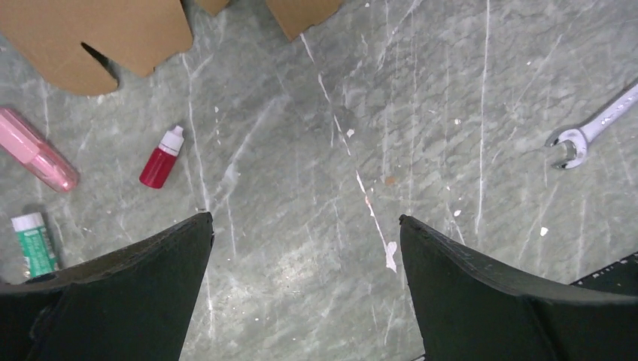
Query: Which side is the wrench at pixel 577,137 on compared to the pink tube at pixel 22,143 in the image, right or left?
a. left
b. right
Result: b
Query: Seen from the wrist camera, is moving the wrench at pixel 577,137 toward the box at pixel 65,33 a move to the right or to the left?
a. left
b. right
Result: a
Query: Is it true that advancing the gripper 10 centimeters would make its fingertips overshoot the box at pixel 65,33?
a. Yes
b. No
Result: b
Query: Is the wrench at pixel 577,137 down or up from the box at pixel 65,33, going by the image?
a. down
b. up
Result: a
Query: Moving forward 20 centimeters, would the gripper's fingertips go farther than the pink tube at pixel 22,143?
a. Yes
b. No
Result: a
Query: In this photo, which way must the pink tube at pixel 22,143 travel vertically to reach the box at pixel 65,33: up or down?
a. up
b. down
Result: a
